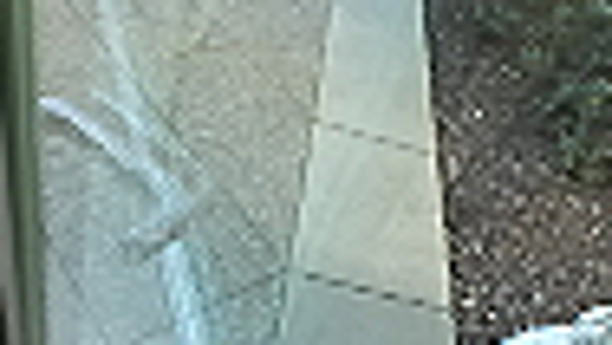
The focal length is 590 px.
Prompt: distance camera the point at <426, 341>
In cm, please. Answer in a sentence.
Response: The point at <426, 341> appears at a camera distance of 142.2 centimetres.

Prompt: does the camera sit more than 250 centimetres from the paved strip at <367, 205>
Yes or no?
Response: No.

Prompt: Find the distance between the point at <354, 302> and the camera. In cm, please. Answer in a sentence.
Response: The point at <354, 302> is at a depth of 145.8 centimetres.

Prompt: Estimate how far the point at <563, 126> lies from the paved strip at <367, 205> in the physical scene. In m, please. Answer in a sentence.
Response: As the crow flies, the paved strip at <367, 205> to the point at <563, 126> is 0.705 metres.

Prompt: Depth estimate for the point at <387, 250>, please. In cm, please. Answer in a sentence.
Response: The distance between the lens and the point at <387, 250> is 154.0 centimetres.

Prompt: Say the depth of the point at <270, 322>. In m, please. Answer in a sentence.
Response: The point at <270, 322> lies at roughly 1.242 metres from the camera.

